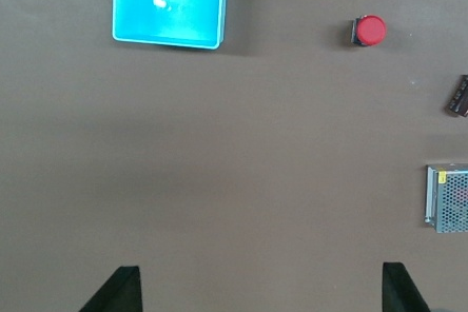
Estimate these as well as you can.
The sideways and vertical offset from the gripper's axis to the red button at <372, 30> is 12cm to the right and 15cm up.
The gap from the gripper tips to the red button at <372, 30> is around 43cm.
